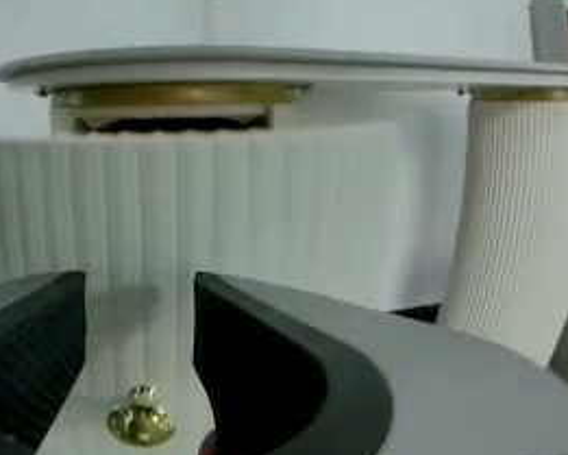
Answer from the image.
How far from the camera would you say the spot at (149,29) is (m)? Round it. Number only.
0.70
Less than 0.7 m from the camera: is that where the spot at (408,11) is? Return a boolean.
False
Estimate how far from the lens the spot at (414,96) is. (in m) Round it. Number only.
0.91
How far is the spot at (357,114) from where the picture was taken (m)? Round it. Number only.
0.88
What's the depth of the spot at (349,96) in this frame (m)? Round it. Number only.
0.86
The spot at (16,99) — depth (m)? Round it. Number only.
0.67
